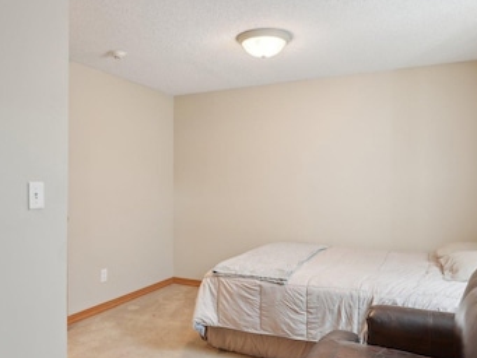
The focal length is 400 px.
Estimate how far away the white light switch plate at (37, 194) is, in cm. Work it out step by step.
Edges: (36, 181), (36, 209)
Real size ~ 13.2 cm
Size in the image = 209 - 181 = 28 px
Depth = focal length * real size / size in the image = 400 * 13.2 / 28 = 188.6 cm
